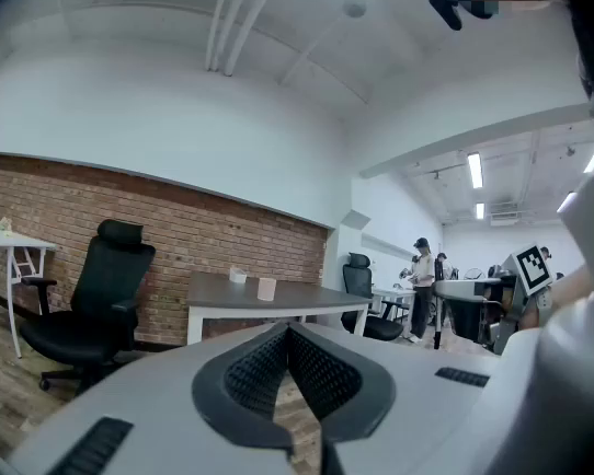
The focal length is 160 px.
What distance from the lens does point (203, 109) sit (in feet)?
3.84

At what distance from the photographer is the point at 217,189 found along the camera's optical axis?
1241 mm

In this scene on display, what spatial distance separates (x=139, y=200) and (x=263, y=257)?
3.967 ft

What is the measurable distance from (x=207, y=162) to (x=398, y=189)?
11.767 ft

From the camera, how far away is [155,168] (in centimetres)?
96.0

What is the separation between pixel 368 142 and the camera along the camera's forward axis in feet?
6.18

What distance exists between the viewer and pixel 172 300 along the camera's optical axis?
3.551 feet

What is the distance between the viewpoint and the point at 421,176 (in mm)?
3286

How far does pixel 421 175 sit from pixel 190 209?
174.69 inches

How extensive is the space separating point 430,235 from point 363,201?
413.1cm

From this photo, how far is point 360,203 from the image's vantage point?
1.91m

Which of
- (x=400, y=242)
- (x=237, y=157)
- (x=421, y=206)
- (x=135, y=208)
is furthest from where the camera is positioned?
(x=421, y=206)

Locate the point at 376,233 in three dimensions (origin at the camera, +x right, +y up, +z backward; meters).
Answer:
(1.262, 0.061, -2.505)

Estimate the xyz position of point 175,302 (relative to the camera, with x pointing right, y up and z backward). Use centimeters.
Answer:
(-98.0, -53.7, -109.6)

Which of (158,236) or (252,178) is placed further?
(252,178)

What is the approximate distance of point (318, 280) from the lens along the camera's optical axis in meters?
1.94

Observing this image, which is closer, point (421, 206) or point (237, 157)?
point (237, 157)

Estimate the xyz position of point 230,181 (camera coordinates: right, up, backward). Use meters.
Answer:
(-0.564, 0.488, -1.309)

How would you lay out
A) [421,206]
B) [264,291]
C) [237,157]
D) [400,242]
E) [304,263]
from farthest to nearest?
[421,206], [400,242], [304,263], [237,157], [264,291]

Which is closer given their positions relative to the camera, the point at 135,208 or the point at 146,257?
the point at 146,257

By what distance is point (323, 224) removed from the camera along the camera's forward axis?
1891 millimetres

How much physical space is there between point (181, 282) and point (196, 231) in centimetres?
44.9

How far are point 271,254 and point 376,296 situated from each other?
1.77 m
